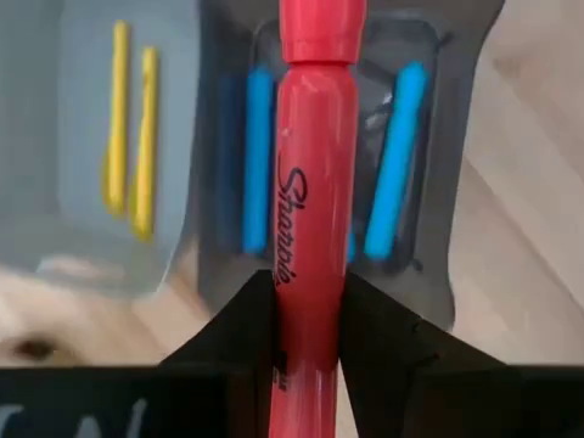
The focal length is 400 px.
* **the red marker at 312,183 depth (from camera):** 0.085 m
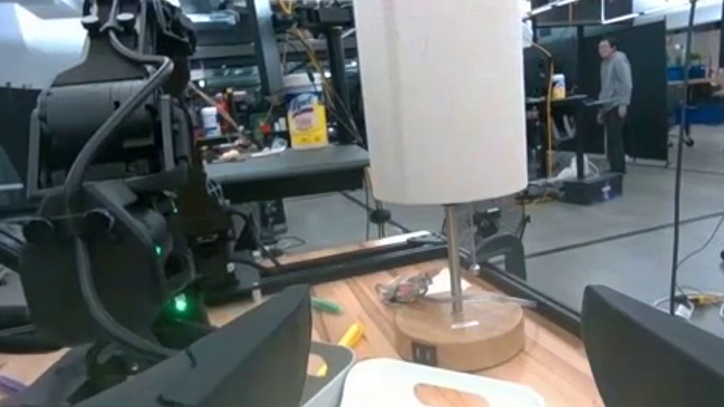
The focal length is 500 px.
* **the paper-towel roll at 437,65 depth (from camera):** 0.403 m
